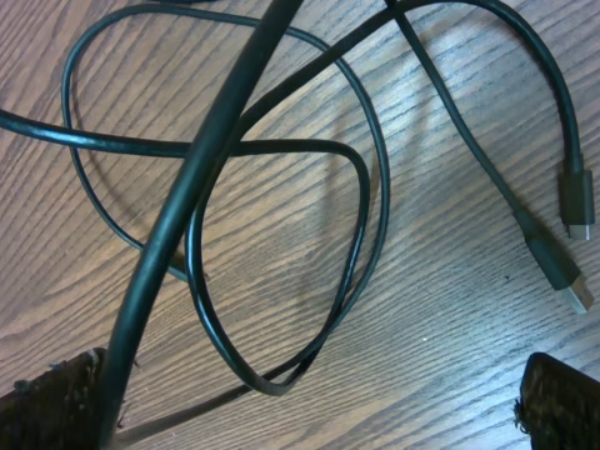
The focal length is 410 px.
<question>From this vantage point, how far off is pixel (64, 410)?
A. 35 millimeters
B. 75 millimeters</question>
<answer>B. 75 millimeters</answer>
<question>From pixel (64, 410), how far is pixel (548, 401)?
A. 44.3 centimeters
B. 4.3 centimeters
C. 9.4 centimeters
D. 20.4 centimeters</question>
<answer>C. 9.4 centimeters</answer>
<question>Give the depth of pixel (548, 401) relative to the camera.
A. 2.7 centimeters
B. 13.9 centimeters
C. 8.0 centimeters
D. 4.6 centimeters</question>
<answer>C. 8.0 centimeters</answer>
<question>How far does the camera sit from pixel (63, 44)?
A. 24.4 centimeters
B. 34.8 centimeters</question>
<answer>A. 24.4 centimeters</answer>
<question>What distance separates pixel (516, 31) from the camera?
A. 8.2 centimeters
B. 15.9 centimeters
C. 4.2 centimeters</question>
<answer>B. 15.9 centimeters</answer>
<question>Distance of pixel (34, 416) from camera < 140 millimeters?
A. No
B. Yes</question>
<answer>B. Yes</answer>
